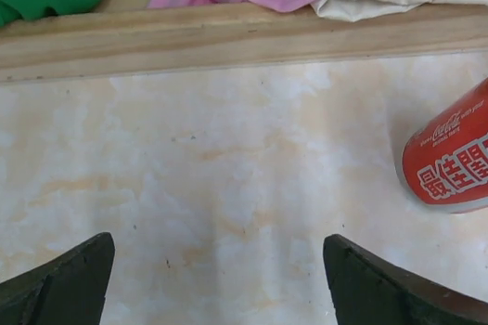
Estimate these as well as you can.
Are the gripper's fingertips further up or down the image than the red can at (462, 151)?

down

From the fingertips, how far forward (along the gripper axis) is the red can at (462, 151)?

approximately 64 millimeters

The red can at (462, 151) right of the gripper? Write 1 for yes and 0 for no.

1

